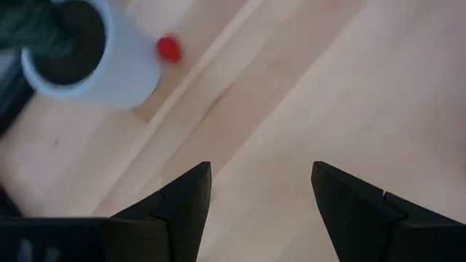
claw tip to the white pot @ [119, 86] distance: 156 millimetres
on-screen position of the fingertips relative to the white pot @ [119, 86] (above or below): below
